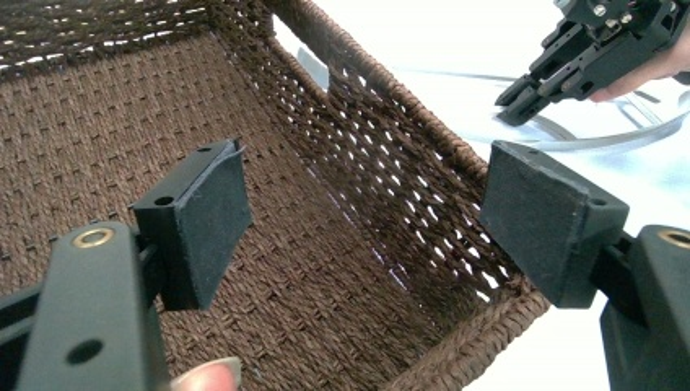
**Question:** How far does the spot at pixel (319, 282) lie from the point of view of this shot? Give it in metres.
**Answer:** ~0.224m

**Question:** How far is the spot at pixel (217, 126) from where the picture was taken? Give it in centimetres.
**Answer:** ~28.9cm

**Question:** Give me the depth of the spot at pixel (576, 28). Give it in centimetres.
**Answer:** ~28.7cm

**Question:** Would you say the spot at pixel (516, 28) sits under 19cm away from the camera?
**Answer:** Nope

